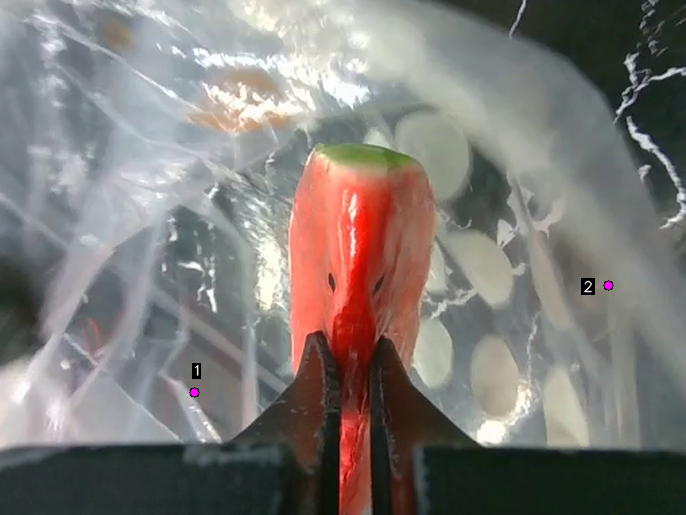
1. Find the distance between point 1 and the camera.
41.1 centimeters
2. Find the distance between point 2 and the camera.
19.8 centimeters
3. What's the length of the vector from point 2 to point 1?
31.9 centimeters
